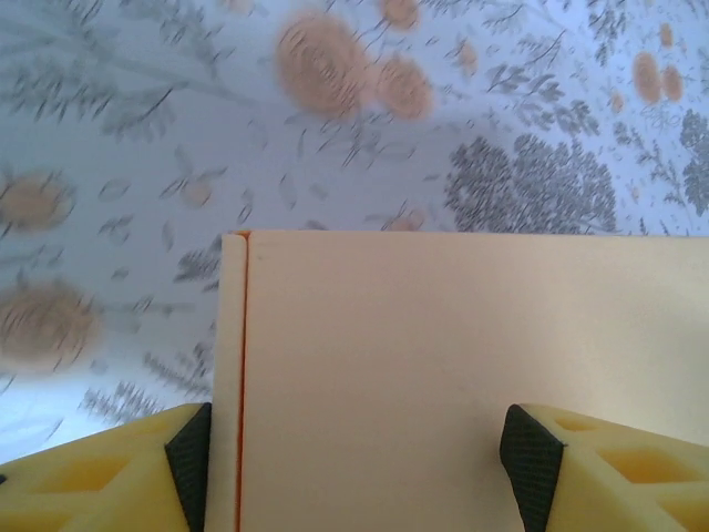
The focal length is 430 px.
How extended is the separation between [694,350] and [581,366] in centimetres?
3.8

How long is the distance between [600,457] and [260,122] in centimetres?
15.2

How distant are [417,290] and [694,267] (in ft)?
0.286

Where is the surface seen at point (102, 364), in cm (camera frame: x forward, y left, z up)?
(13.6, 8.1, -3.1)

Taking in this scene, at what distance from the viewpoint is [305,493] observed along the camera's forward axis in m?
0.088

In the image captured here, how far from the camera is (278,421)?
0.091 m

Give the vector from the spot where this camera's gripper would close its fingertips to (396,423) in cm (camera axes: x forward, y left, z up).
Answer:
(0.2, -0.7, -0.1)

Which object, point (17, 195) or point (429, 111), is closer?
point (17, 195)

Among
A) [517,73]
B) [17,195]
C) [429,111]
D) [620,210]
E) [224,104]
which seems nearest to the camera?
[17,195]

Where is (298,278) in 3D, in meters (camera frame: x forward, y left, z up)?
(0.101, 0.014, -0.003)

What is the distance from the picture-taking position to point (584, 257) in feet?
0.389

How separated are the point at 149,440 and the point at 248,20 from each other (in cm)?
15.6

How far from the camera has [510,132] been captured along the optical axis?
0.242 meters

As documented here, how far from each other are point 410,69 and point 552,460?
185 mm

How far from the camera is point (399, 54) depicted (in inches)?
8.01

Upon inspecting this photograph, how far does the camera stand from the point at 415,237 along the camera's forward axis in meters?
0.111

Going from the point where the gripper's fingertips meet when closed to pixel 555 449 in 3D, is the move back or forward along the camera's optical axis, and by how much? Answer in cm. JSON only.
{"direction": "back", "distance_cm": 2.1}

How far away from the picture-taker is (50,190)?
0.131 m

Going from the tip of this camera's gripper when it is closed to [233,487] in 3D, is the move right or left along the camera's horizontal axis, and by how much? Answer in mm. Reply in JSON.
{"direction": "left", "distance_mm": 27}

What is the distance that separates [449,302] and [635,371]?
0.179ft

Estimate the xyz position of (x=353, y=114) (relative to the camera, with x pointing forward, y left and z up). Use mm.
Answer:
(189, 2, 67)

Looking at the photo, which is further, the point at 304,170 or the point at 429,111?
the point at 429,111

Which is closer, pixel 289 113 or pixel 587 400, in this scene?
pixel 587 400

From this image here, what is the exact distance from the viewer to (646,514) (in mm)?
54

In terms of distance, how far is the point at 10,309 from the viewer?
0.410ft

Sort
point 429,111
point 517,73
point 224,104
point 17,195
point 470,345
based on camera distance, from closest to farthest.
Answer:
point 470,345
point 17,195
point 224,104
point 429,111
point 517,73

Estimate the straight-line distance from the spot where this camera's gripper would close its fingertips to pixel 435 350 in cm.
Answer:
2.4
